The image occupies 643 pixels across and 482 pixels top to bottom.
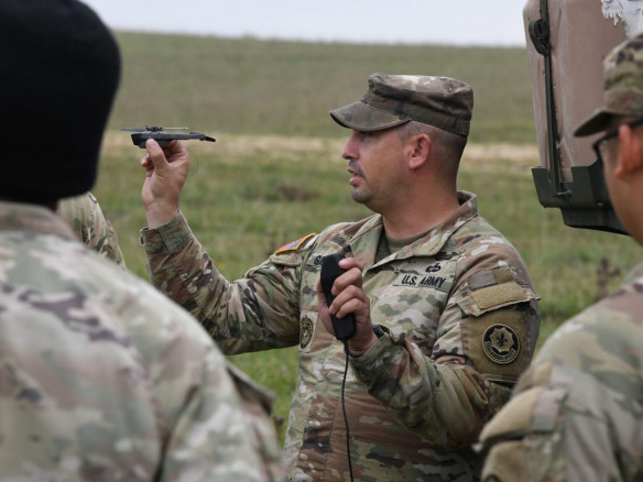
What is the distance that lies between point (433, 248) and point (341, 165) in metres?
35.5

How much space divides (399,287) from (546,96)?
0.83m

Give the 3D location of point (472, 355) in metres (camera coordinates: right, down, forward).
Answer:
(0.46, 0.35, 6.86)

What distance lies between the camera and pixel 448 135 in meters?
8.08

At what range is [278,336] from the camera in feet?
26.9

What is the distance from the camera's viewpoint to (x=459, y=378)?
21.9 ft

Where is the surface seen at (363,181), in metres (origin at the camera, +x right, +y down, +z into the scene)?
(0.15, -0.21, 7.96)

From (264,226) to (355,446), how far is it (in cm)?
1888

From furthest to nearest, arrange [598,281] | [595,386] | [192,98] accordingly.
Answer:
[192,98] → [598,281] → [595,386]

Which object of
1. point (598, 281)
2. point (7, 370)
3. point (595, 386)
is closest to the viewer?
point (7, 370)

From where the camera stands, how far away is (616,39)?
643 centimetres

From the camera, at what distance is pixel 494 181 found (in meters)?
39.3

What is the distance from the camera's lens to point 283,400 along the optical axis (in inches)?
493

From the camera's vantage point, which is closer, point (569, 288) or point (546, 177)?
point (546, 177)

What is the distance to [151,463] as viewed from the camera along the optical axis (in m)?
3.57

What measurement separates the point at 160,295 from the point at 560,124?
130 inches

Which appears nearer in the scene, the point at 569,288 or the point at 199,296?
the point at 199,296

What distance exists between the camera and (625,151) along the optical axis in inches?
176

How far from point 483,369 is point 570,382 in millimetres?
2710

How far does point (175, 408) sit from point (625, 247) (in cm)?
2079

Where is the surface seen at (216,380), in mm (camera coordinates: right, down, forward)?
(-171, 226, 3685)

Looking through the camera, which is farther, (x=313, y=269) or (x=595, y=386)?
(x=313, y=269)

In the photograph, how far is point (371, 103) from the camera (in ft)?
26.6
